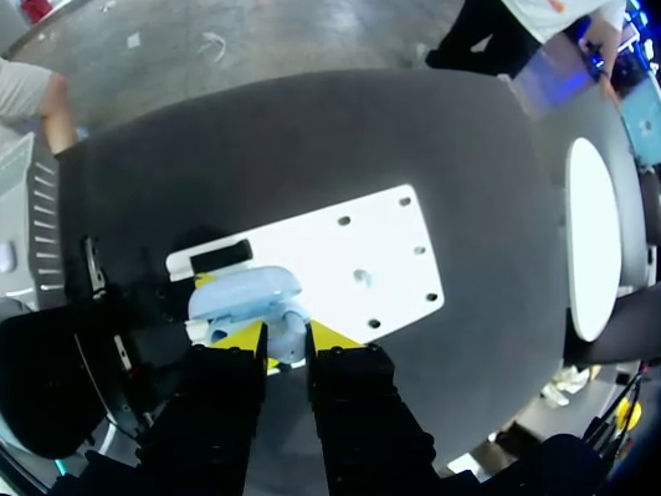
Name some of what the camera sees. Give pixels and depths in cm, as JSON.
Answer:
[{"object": "earbud case", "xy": [241, 297], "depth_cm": 9.5}]

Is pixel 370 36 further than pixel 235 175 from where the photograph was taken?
Yes

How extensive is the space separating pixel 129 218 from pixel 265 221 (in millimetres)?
164

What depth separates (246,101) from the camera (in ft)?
0.90

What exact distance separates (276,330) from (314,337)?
0.059ft

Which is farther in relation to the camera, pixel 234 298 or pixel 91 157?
pixel 91 157

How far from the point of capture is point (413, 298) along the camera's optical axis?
0.974ft

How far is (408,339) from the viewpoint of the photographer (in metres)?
0.30

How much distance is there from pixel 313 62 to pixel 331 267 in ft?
3.97

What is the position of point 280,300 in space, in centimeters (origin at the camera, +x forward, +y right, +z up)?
(10.4, -2.0, -2.1)

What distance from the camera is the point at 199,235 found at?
0.839 feet

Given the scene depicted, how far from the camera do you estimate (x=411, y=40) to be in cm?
116.5

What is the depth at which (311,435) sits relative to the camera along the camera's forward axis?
0.27 metres

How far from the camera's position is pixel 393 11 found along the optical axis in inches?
45.95

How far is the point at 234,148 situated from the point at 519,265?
446mm

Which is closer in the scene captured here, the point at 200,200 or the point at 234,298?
the point at 234,298

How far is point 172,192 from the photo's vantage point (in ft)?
0.82

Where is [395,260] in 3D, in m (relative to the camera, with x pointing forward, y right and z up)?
(0.293, 0.074, -0.015)
